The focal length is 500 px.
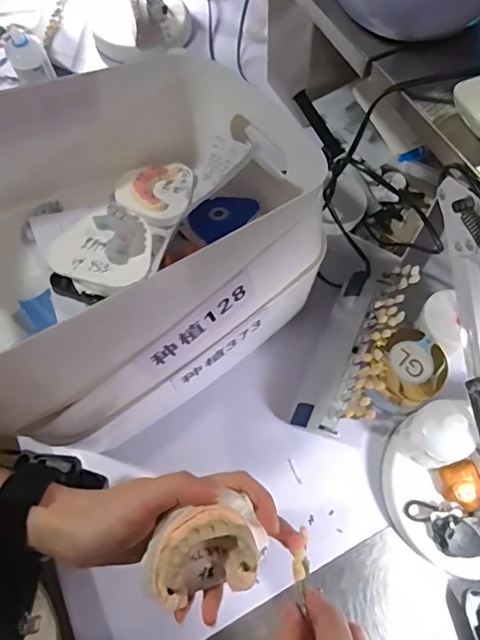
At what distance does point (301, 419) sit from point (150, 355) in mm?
184

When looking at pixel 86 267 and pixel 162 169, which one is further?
pixel 162 169

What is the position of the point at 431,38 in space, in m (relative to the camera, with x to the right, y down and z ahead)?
(0.147, -0.216, 0.361)

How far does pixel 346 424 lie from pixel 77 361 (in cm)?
28.8

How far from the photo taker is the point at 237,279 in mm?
356

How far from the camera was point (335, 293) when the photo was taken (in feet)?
1.782

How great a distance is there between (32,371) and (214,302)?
128 mm

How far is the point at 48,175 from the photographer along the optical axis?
438 mm

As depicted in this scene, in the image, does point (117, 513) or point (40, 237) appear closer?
point (117, 513)

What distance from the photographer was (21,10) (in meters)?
0.788

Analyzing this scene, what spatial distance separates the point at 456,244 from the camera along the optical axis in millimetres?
333

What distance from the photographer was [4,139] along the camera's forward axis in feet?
1.283

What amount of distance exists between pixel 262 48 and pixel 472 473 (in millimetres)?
617

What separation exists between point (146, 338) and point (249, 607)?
0.264 m

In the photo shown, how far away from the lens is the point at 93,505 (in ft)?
1.014

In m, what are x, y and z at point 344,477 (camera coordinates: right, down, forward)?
(0.098, 0.144, 0.481)

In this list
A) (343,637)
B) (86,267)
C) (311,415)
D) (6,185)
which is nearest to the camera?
(343,637)

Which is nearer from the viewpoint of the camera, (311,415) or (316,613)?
(316,613)

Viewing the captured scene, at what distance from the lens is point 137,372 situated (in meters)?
0.359

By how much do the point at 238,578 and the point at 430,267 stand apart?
38.7 centimetres

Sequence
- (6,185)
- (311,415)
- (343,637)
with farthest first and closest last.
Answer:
(311,415) > (6,185) > (343,637)

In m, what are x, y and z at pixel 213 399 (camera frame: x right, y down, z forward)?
(-0.026, 0.076, 0.504)

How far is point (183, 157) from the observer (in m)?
0.491
